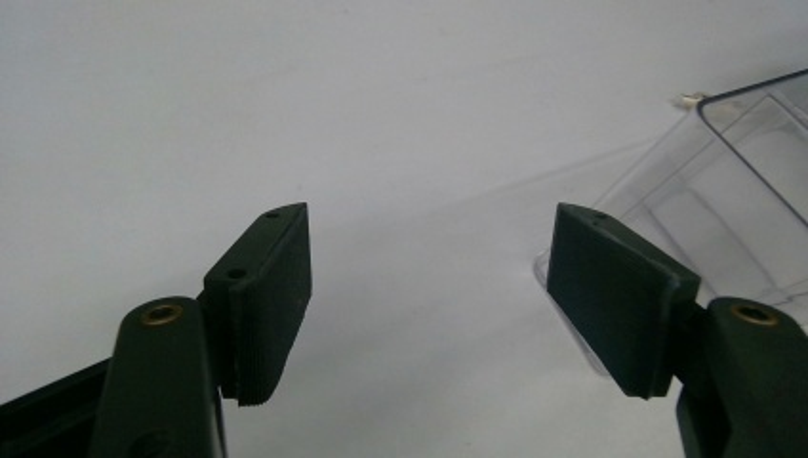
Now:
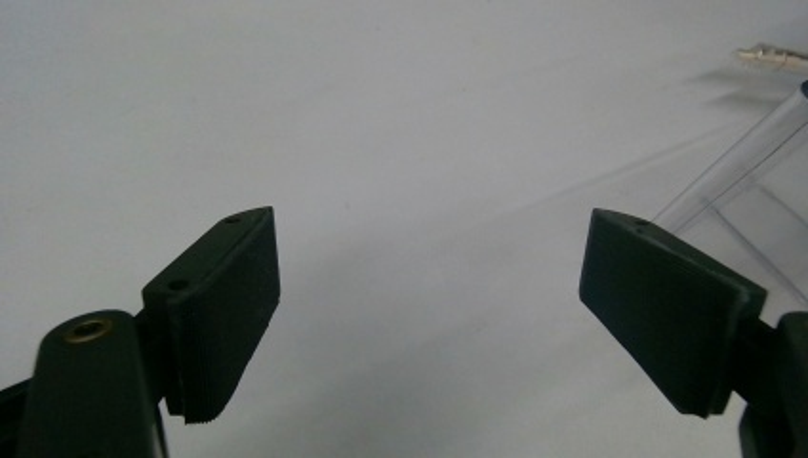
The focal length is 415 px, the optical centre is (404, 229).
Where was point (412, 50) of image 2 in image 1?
[379, 36]
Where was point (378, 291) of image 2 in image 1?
[322, 268]
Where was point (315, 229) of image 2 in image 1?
[266, 206]
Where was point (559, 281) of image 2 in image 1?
[497, 269]
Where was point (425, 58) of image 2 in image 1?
[391, 44]
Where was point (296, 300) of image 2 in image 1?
hidden
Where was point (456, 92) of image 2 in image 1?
[418, 81]
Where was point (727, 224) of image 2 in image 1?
[658, 224]
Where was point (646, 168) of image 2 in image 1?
[592, 168]
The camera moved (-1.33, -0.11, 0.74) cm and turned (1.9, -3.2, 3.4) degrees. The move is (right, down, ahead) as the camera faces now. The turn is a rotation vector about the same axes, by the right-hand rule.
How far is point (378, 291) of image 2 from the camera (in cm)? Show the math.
In image 1: (322, 268)
Lens distortion: small
Without the rotation = (322, 268) rotated by (-1.9, 3.2, -3.4) degrees = (348, 286)
Shift in x = 348 − 378 = -30 px
Pixels from centre = 348 − 404 = -56 px
Depth = (focal length × move right − pixels from centre × move ahead) / shift = (415 × (-1.33) − (-56) × 0.74) / (-30) = (-551.95 − (-41.44)) / (-30) = -510.51 / (-30) = 17.0 cm
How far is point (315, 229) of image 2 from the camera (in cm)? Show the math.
In image 1: (266, 206)
Lens distortion: small
Without the rotation = (266, 206) rotated by (-1.9, 3.2, -3.4) degrees = (291, 227)
Shift in x = 291 − 315 = -24 px
Pixels from centre = 291 − 404 = -113 px
Depth = (focal length × move right − pixels from centre × move ahead) / shift = (415 × (-1.33) − (-113) × 0.74) / (-24) = (-551.95 − (-83.62)) / (-24) = -468.33 / (-24) = 19.5 cm
